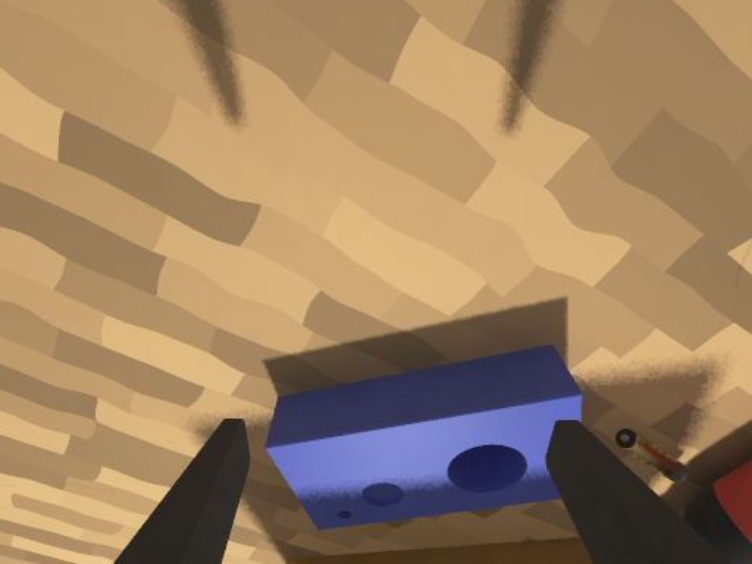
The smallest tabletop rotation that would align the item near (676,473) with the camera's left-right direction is 37°.
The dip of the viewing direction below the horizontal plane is 60°.
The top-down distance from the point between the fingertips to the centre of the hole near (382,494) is 91 mm.
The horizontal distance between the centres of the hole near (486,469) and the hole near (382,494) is 48 mm.
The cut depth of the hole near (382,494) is 3 mm.
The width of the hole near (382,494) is 19 mm.
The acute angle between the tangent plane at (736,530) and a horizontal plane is 80°.
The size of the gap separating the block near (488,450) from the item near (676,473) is 27 mm.
